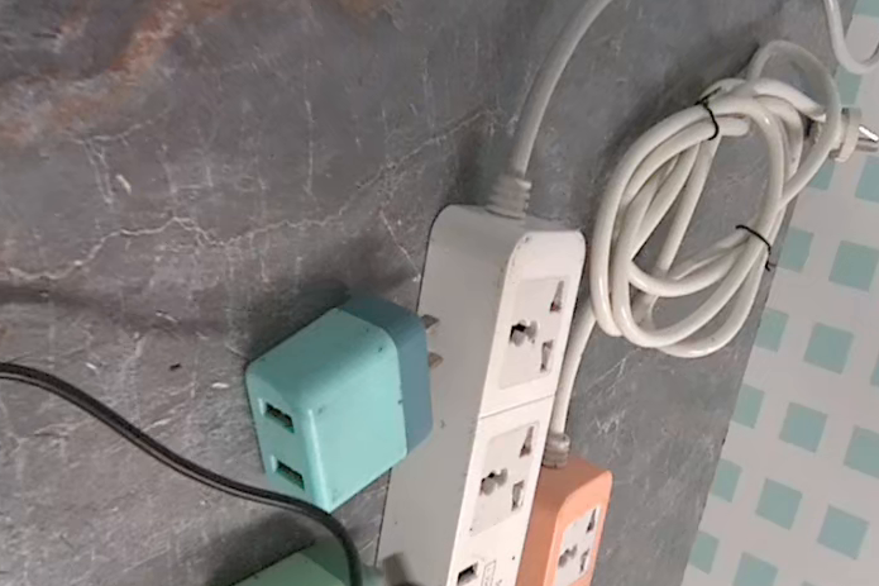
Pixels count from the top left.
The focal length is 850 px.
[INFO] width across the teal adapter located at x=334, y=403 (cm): 5
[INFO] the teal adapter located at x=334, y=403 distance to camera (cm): 21
